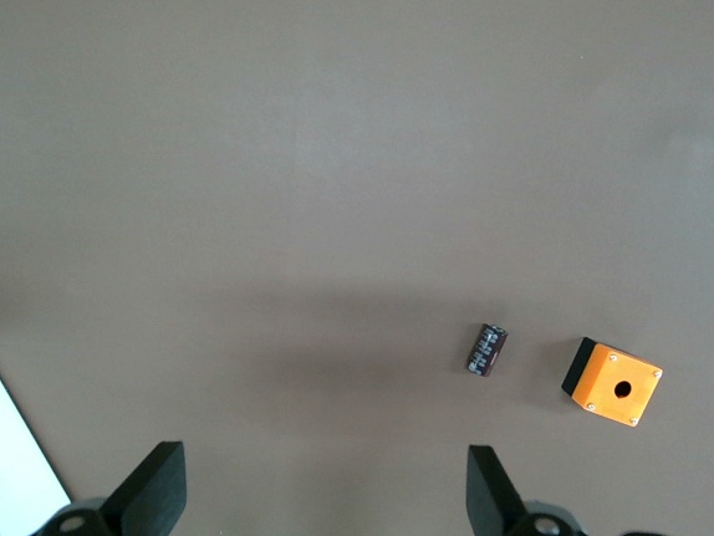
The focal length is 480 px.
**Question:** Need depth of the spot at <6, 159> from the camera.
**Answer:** 57.0 cm

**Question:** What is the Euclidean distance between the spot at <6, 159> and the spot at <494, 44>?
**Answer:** 58.5 cm

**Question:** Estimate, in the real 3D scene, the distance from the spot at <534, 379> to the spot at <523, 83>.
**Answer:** 36.6 cm

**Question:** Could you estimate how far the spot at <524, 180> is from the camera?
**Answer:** 58.0 cm

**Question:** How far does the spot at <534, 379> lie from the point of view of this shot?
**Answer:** 61.6 cm

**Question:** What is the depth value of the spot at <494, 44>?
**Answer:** 55.7 cm

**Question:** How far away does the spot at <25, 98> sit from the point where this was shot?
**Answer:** 56.0 cm

